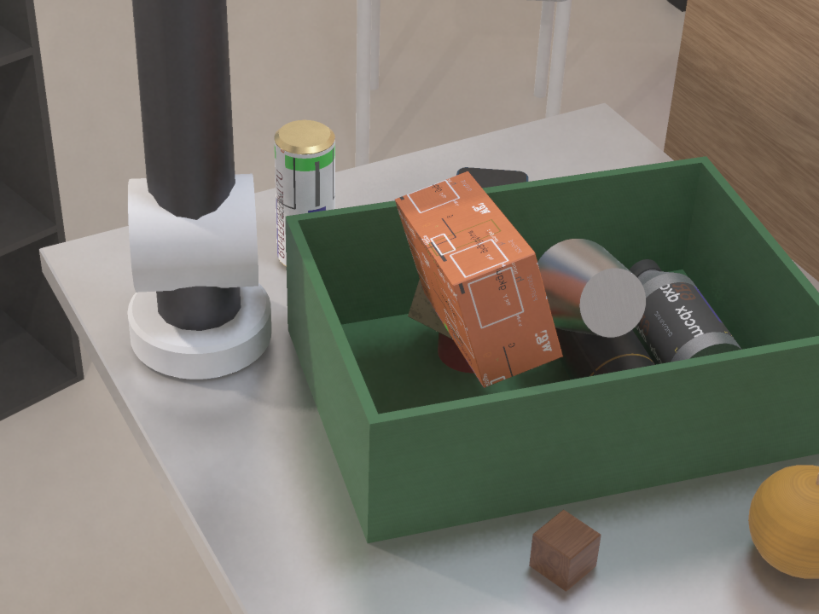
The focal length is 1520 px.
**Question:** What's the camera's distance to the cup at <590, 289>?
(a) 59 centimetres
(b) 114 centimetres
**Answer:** (b) 114 centimetres

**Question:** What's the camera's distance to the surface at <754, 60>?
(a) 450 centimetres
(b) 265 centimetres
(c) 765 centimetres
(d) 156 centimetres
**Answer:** (d) 156 centimetres

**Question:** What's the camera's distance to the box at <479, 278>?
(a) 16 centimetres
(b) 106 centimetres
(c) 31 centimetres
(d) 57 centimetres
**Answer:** (b) 106 centimetres

